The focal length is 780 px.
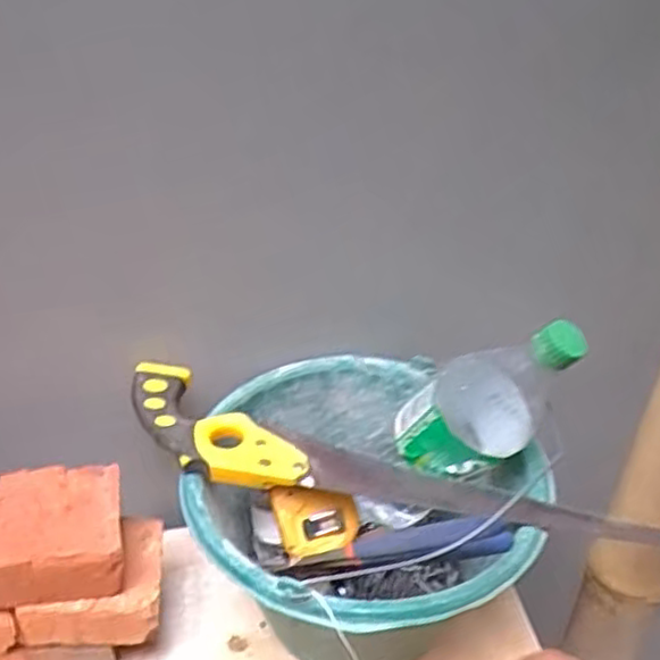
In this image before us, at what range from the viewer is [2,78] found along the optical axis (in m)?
0.371

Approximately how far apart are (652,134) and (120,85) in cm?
48.6

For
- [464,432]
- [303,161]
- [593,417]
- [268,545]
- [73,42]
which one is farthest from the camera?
[593,417]

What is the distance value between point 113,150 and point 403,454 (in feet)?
1.007

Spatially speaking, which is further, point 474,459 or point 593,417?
point 593,417

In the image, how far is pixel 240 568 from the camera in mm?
516

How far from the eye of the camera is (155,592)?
23.45 inches

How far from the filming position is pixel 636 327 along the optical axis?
0.808 meters

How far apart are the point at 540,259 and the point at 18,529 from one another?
19.70 inches

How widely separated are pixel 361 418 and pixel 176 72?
42.6cm

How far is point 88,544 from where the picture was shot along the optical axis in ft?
1.843

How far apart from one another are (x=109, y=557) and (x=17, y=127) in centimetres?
31.0

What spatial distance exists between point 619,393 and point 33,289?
61.1 cm

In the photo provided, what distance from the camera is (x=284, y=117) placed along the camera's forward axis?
44.9 cm

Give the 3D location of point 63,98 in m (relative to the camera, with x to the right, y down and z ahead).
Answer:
(-0.128, -0.111, 0.389)

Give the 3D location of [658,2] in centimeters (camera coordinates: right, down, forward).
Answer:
(24.0, -23.7, 58.7)

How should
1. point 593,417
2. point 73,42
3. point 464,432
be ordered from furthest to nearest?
1. point 593,417
2. point 464,432
3. point 73,42

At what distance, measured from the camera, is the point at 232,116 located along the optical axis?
1.368ft

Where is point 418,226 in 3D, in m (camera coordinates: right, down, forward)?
(0.071, -0.081, 0.628)

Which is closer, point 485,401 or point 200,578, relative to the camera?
point 485,401

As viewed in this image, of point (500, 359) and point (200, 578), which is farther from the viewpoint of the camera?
point (200, 578)

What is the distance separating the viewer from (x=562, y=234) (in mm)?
716

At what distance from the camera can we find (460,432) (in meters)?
0.560
